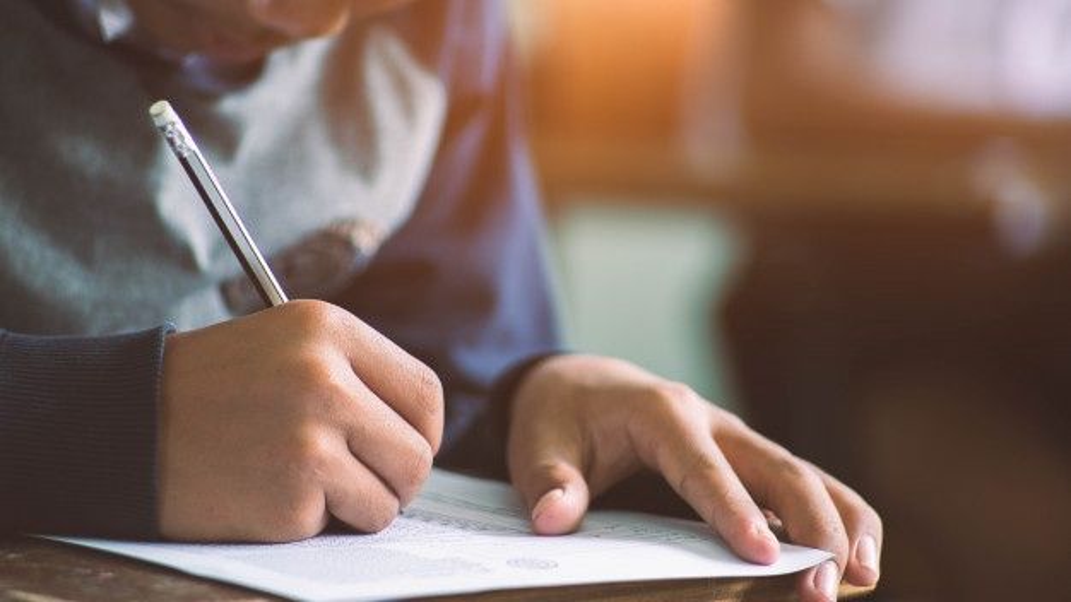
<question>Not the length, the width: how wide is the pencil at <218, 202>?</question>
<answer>0.7 centimetres</answer>
